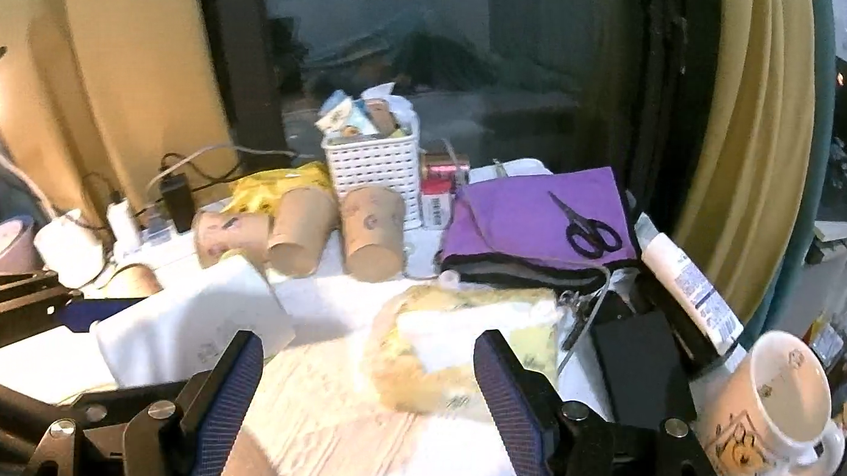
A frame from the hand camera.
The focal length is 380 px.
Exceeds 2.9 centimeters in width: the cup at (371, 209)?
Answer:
Yep.
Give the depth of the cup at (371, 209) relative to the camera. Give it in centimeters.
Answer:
I'd say 36.8 centimeters.
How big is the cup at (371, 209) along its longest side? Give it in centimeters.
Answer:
About 9.8 centimeters.
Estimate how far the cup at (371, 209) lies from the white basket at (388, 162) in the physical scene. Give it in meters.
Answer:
approx 0.060 meters
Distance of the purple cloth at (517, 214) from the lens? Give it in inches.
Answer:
14.7 inches, roughly.
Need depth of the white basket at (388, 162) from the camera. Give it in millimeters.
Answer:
About 393 millimeters from the camera.
